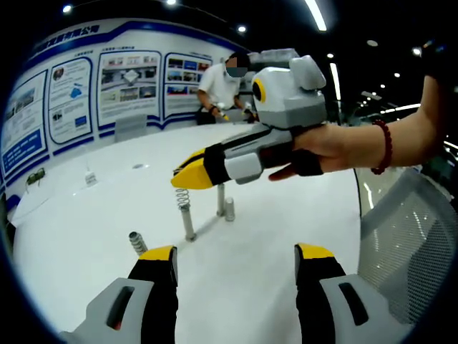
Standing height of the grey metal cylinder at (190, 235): 5.7 cm
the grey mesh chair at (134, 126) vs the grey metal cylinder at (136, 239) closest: The grey metal cylinder
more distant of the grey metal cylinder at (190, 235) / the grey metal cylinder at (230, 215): The grey metal cylinder at (230, 215)
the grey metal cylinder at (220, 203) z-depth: 24.9 cm
